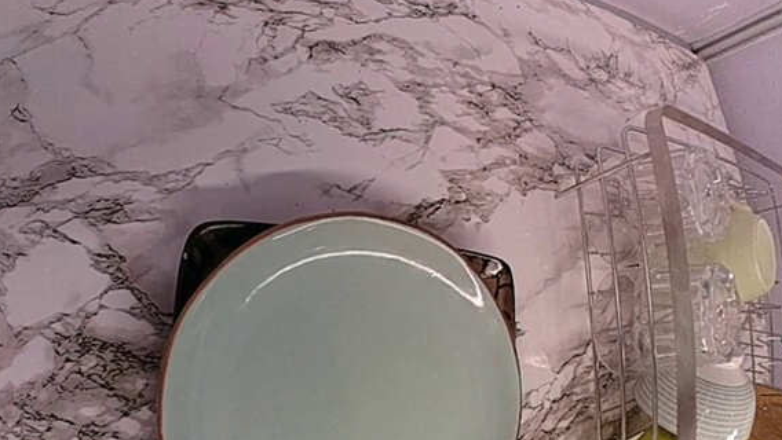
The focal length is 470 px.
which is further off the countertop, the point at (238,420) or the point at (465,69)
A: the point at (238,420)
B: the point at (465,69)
A: the point at (238,420)
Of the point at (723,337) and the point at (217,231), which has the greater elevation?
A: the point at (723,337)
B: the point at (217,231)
A: the point at (723,337)
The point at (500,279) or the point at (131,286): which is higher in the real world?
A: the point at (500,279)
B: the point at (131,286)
A: the point at (500,279)
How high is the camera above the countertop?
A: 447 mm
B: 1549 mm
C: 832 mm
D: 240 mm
D: 240 mm
